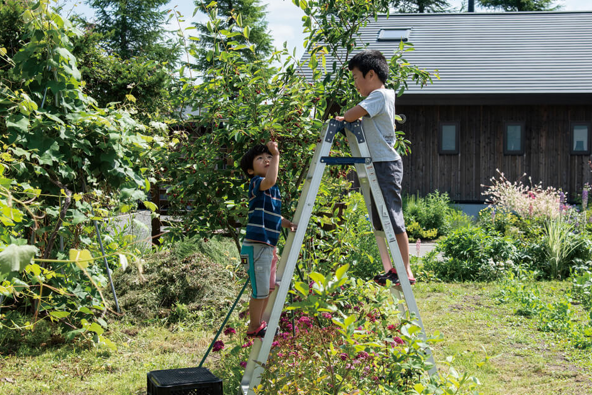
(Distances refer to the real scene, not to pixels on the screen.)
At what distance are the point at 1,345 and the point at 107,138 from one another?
1972 millimetres

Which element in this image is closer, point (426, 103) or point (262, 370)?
point (262, 370)

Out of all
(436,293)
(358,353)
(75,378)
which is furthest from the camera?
(436,293)

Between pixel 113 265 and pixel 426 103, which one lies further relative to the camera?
pixel 426 103

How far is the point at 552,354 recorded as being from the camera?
5.33 meters

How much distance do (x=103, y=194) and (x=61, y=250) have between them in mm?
617

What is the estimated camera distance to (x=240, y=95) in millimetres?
4297

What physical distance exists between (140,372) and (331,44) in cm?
280

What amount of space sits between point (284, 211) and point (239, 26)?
4.09ft

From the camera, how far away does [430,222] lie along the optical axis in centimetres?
1362

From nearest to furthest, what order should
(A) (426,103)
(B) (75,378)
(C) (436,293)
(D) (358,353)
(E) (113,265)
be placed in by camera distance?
(D) (358,353), (B) (75,378), (E) (113,265), (C) (436,293), (A) (426,103)

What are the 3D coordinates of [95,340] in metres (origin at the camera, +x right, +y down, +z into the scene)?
(-1.70, 1.21, 5.75)

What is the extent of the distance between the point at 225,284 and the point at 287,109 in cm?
336

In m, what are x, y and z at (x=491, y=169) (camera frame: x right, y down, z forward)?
(4.74, -0.67, 16.08)

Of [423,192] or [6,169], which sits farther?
[423,192]

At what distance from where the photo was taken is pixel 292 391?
3803 millimetres

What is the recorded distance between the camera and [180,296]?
701 cm

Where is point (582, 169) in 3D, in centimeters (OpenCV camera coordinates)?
(687, -66, 1583)

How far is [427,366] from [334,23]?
2.21 metres

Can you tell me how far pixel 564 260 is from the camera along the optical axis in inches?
343

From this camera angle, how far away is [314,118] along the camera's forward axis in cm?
445

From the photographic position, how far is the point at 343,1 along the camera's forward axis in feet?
13.6

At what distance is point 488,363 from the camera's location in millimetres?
5081
